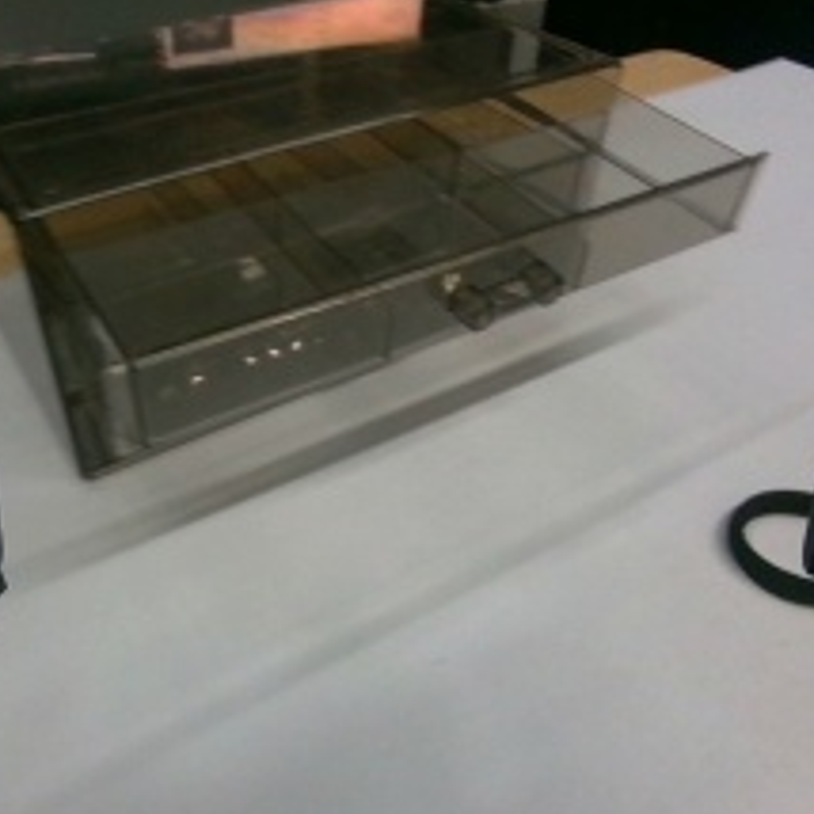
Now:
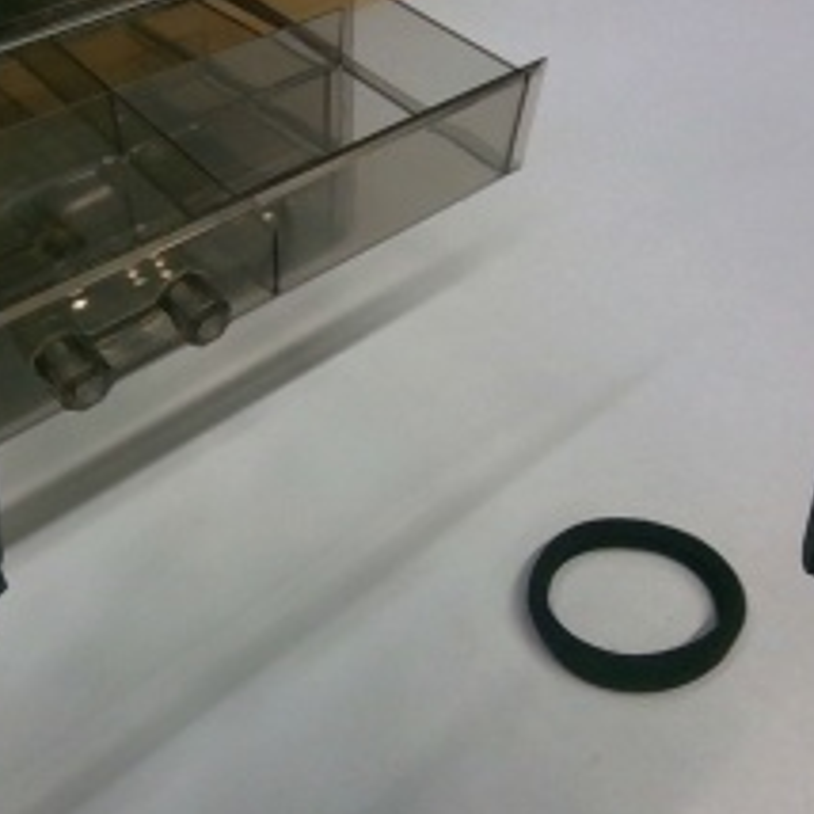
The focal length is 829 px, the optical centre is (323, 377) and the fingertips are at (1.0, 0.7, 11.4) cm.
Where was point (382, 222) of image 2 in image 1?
[613, 265]
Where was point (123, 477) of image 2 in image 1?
[414, 428]
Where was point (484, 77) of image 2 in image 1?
[717, 163]
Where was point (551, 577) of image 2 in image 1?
[743, 527]
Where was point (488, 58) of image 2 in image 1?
[722, 149]
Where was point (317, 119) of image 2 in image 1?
[565, 192]
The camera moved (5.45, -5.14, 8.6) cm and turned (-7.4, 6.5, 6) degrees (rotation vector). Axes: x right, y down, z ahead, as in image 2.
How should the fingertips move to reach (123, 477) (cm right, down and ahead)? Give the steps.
In image 1: (414, 428)
Lens distortion: small
With the camera's turn undone = (414, 428) rotated by (7.4, -6.5, -6) degrees = (319, 316)
Shift in x = 319 - 123 = 196 px
Pixels from centre = 319 - 323 = -4 px
Depth = (focal length · move right - pixels from centre · move ahead) / shift = (829 · 5.45 - (-4) · 8.6) / 196 = (4518.05 - (-34.4)) / 196 = 4552.45 / 196 = 23.2 cm
Right of the camera = (x - centre x) · depth / focal length = (123 - 323) · 23.2 / 829 = -5.6 cm
Down from the camera = (y - centre y) · depth / focal length = (477 - 377) · 23.2 / 829 = 2.8 cm
From the fingertips = (right, down, depth) - fingertips = (-5.6, 2.8, 23.2) - (1.0, 0.7, 11.4) = (-6.6, 2.1, 11.8) cm
Between the fingers? no
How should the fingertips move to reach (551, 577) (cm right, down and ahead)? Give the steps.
In image 1: (743, 527)
Lens distortion: small
With the camera's turn undone = (743, 527) rotated by (7.4, -6.5, -6) degrees = (634, 377)
Shift in y = 377 - 577 = -200 px
Pixels from centre = 377 - 377 = 0 px
Depth = (focal length · move down - pixels from centre · move ahead) / shift = (829 · (-5.14) - 0 · 8.6) / (-200) = (-4261.06 - 0) / (-200) = -4261.06 / (-200) = 21.3 cm
Right of the camera = (x - centre x) · depth / focal length = (551 - 323) · 21.3 / 829 = 5.9 cm
Down from the camera = (y - centre y) · depth / focal length = (577 - 377) · 21.3 / 829 = 5.1 cm
From the fingertips = (right, down, depth) - fingertips = (5.9, 5.1, 21.3) - (1.0, 0.7, 11.4) = (4.9, 4.4, 9.9) cm
Between the fingers? no
